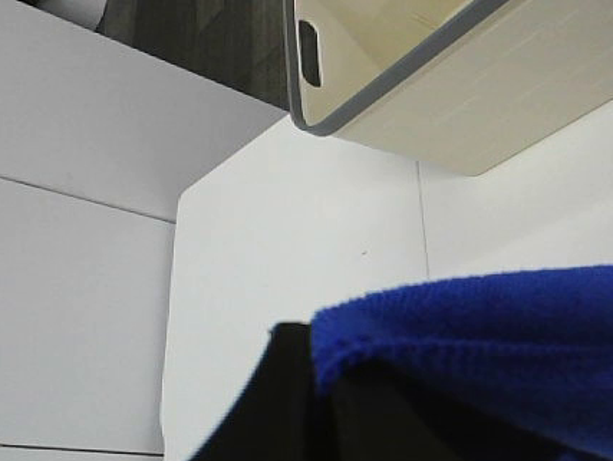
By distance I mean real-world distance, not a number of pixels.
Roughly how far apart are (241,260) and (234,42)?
2142 mm

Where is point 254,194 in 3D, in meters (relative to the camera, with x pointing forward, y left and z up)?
(1.141, 0.084, 0.058)

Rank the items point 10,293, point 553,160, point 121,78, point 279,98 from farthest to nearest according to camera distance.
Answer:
point 279,98 → point 121,78 → point 10,293 → point 553,160

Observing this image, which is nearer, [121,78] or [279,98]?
[121,78]

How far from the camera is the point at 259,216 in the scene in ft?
3.664

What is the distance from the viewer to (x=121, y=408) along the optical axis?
116.6cm

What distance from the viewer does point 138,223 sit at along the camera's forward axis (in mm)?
1310

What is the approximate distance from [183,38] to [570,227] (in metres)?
3.170

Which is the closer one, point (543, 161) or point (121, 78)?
point (543, 161)

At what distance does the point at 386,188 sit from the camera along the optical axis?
0.883 meters

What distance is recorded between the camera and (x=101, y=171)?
4.281ft

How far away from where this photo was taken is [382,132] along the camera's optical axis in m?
0.676

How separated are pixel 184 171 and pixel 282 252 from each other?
1.538ft

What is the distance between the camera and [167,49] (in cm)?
368.9

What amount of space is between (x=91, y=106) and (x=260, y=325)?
23.46 inches

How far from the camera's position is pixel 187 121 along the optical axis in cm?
149.6

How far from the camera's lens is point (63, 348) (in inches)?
44.98

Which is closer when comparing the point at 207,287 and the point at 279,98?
the point at 207,287

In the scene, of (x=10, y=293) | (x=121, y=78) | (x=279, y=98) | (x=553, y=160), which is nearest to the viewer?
(x=553, y=160)

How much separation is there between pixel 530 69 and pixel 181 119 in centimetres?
100.0

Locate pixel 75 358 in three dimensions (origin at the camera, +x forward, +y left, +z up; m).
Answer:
(1.149, 0.367, -0.202)

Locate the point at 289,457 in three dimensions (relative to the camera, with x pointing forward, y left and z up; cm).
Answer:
(7.9, 0.2, -2.4)

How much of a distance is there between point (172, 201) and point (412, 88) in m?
0.844
